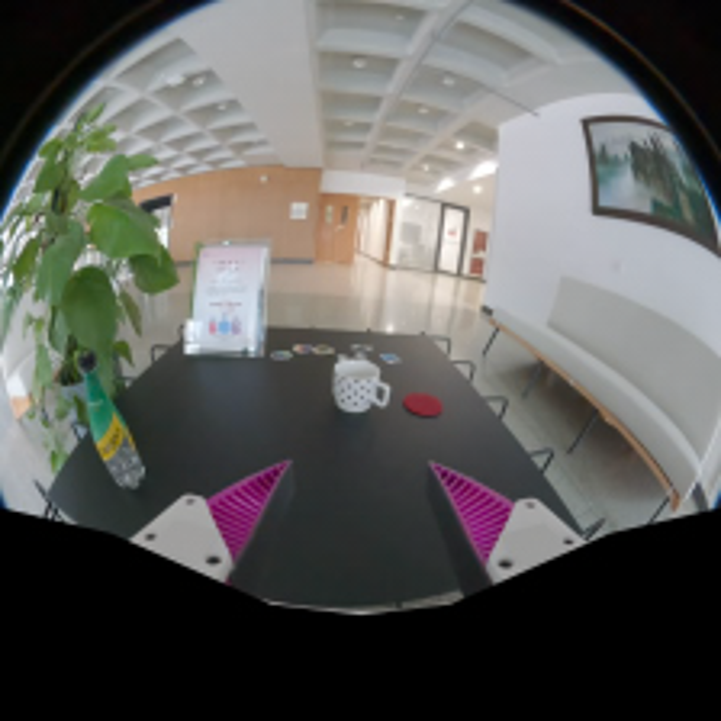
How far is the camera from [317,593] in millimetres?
218

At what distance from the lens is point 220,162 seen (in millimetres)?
5441

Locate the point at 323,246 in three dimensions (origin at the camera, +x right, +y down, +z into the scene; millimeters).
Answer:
(-1048, -3188, 7427)

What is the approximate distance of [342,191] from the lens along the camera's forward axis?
6819 millimetres

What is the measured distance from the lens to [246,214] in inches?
258.10

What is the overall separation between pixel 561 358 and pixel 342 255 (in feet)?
23.674

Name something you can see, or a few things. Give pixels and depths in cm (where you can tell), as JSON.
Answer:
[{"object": "white mug", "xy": [362, 387], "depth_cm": 53.2}, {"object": "white sign stand", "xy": [230, 300], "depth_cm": 72.2}, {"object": "clear plastic water bottle", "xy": [111, 426]}, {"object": "dark table", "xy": [323, 484], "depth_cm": 38.0}, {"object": "leafy green plant", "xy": [72, 243]}]

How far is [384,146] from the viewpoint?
16.540 feet

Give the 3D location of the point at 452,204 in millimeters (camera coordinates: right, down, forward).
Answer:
(2574, -4378, 6769)

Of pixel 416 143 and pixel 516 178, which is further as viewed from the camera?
pixel 416 143

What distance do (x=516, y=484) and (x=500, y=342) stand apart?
2.450 meters

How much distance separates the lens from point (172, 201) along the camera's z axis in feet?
19.265

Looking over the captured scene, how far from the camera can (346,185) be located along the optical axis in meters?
6.751

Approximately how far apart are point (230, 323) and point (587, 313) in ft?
7.181

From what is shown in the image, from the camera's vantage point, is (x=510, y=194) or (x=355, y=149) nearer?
(x=510, y=194)

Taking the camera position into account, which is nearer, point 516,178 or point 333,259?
point 516,178

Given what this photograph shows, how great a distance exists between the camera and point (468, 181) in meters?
5.430

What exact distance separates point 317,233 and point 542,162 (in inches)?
249.72
